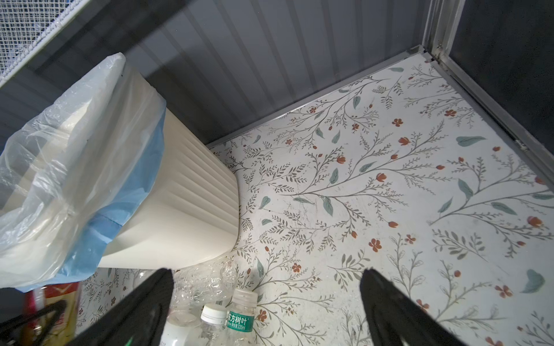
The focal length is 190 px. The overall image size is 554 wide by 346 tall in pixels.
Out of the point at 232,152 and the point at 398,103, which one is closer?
the point at 398,103

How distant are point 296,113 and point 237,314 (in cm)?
39.9

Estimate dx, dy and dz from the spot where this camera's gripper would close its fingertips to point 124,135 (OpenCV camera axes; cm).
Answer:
(-14.5, -8.3, 10.4)

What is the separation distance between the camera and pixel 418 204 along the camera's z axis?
0.941 feet

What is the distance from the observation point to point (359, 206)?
1.056ft

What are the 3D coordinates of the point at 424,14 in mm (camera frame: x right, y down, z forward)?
(307, -284, 379)

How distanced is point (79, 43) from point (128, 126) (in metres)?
0.318

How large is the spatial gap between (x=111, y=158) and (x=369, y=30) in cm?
48.6

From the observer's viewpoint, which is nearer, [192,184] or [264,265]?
[192,184]

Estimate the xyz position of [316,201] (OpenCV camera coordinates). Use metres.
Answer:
(0.091, 0.055, 0.358)

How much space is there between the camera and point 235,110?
52.7cm

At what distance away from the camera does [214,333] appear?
1.108 ft

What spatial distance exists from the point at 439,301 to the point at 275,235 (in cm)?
23.7

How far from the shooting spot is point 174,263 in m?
0.331

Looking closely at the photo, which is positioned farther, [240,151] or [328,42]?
[240,151]

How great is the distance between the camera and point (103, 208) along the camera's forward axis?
0.180 m

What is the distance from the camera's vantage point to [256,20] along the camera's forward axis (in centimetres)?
36.3

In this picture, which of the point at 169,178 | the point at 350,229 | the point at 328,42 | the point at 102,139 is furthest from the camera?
the point at 328,42

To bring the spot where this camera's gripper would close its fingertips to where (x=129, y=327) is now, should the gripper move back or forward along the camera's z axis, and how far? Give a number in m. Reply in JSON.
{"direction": "back", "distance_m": 0.028}

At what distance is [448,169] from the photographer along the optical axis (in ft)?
0.947

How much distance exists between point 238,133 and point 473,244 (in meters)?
0.505

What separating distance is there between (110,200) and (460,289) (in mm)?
397

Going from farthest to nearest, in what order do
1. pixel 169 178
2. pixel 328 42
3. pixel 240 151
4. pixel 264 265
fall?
pixel 240 151 → pixel 328 42 → pixel 264 265 → pixel 169 178

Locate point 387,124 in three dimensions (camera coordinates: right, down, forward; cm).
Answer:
(22.5, -7.9, 36.1)

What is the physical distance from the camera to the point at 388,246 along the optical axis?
11.06 inches

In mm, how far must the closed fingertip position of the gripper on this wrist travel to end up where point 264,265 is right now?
280

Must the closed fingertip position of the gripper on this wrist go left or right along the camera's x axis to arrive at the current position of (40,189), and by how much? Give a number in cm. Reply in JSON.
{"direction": "left", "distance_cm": 16.5}
